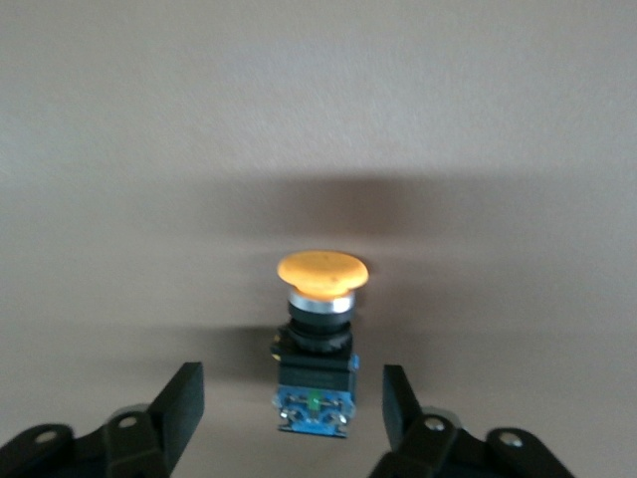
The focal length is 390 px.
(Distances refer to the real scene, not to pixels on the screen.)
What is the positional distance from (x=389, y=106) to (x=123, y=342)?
0.18 metres

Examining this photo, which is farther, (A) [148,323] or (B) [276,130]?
(A) [148,323]

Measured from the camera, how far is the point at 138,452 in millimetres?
97

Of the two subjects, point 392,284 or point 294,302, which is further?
point 392,284

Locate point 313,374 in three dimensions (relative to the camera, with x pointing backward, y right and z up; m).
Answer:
(-0.167, -0.003, -0.058)

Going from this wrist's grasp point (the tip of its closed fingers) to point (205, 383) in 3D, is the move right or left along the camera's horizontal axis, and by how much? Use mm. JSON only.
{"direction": "left", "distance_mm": 52}

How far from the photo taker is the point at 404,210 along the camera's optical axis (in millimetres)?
177

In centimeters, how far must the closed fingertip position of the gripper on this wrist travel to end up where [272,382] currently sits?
4.5

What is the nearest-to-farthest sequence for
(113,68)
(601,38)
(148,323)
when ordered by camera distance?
1. (601,38)
2. (113,68)
3. (148,323)

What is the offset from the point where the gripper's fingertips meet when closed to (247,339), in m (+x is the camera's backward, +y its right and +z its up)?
(-0.036, -0.027, 0.009)

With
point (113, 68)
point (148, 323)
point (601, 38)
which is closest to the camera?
point (601, 38)

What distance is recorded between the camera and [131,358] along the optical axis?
0.685 feet

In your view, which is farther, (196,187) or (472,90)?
(196,187)

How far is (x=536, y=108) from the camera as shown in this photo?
0.16 m

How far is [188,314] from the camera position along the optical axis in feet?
0.66

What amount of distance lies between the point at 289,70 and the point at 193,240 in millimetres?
93

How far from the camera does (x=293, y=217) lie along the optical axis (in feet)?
0.60

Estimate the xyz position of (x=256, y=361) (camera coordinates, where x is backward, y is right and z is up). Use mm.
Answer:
(-202, -34, -64)

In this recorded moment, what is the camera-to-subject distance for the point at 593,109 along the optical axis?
0.526ft

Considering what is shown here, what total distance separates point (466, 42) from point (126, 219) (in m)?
0.18

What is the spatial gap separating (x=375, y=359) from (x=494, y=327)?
0.06 metres

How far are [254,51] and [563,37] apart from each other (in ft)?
0.43

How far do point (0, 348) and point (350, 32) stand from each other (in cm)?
25.1

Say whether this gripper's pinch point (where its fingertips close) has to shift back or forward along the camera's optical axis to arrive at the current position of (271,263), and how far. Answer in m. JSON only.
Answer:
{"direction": "forward", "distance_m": 0.026}

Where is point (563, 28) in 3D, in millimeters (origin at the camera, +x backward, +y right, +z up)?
(-156, 99, 87)

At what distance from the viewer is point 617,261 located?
0.563ft

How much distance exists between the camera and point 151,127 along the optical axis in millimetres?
182
